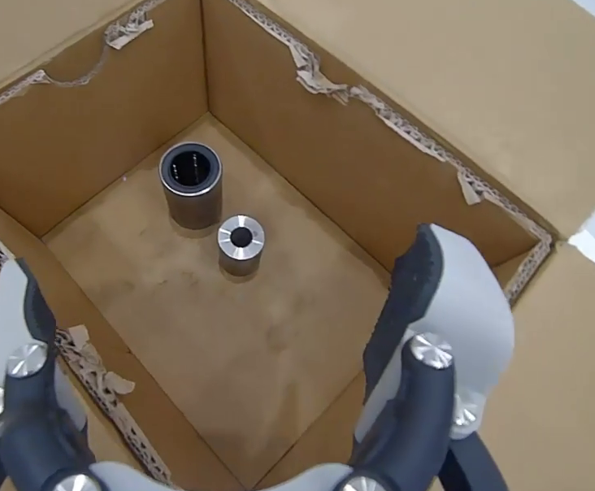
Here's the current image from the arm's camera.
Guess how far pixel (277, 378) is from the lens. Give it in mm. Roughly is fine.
Roughly 319 millimeters
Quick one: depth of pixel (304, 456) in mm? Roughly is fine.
Roughly 284 millimeters
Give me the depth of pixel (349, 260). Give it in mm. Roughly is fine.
Roughly 366 millimeters
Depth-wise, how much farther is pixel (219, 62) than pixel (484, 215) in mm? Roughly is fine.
Roughly 84 millimeters
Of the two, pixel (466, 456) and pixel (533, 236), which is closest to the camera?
Pixel (466, 456)
